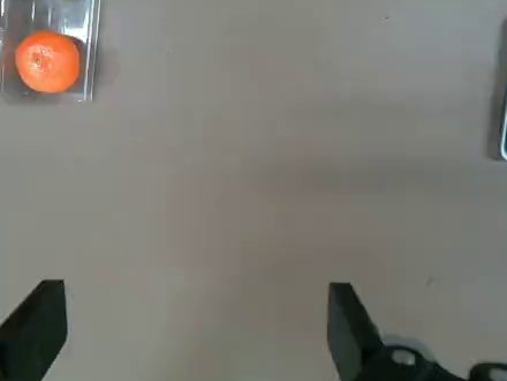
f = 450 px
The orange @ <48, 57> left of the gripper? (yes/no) Yes.
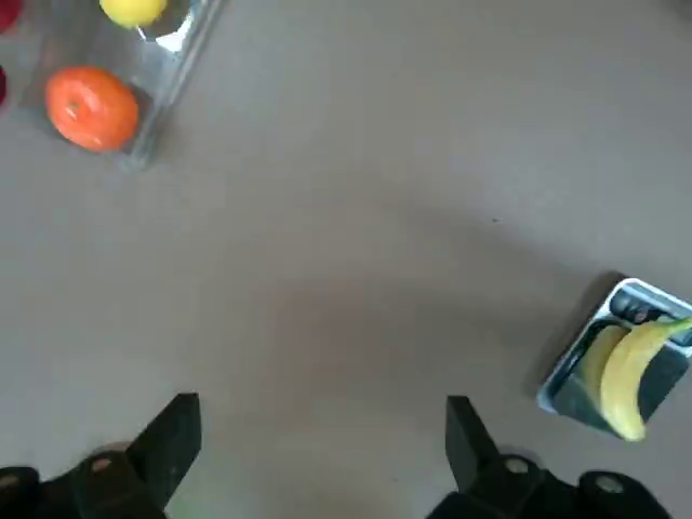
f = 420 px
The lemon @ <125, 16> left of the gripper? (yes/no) Yes.
